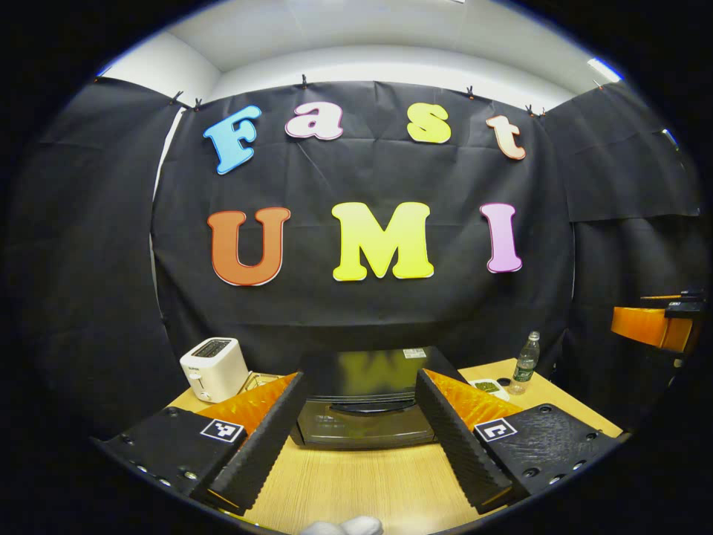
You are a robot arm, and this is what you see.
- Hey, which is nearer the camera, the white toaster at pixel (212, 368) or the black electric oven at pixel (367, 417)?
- The black electric oven
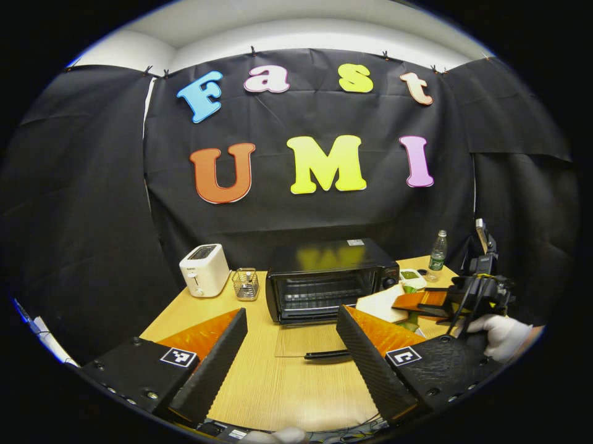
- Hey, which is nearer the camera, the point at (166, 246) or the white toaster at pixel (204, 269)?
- The white toaster at pixel (204, 269)
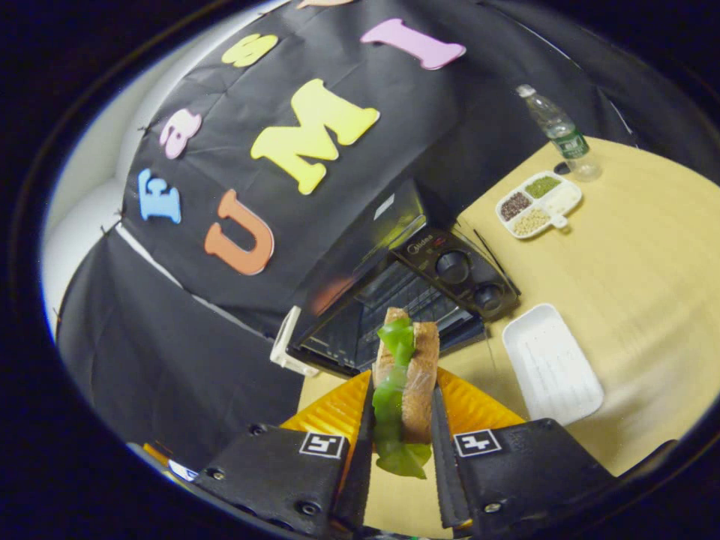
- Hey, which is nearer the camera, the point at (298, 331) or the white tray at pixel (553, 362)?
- The white tray at pixel (553, 362)
